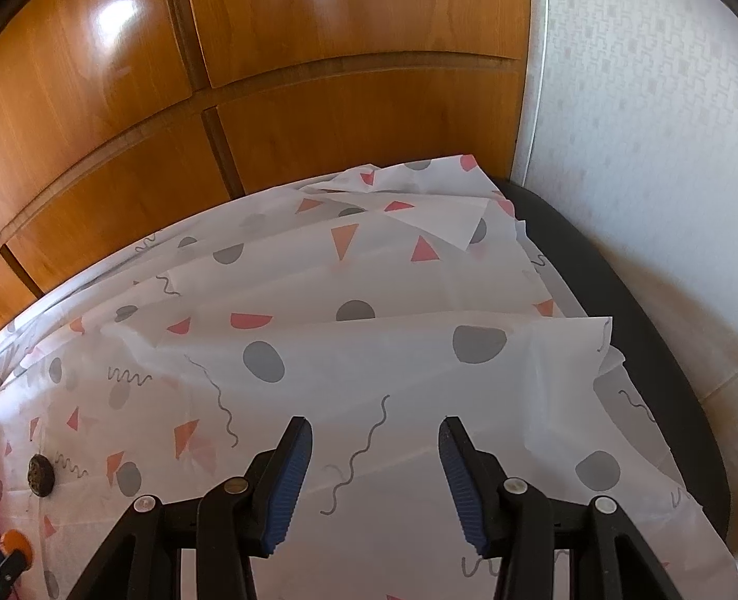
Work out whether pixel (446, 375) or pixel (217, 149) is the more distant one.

Pixel (217, 149).

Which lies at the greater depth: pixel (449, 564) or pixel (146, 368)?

Pixel (146, 368).

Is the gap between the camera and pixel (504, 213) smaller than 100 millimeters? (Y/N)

N.

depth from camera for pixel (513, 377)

Approximately 167 millimeters.

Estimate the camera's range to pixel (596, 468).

Approximately 133 millimeters.

